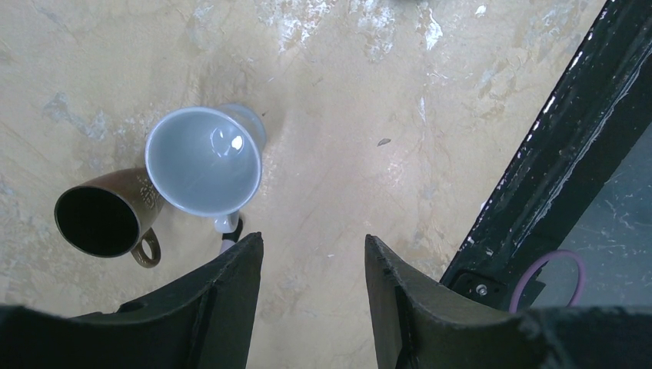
Printing this photo line by line beginning at the top, would the brown mug located at (107, 209) start printing later than the white mug located at (207, 141)? yes
If the brown mug located at (107, 209) were nudged slightly to the left from the camera's view, would the brown mug located at (107, 209) and the white mug located at (207, 141) end up closer together or further apart? further apart
From the camera's view, to sweep the white mug located at (207, 141) away from the gripper, do you sweep to the right? no
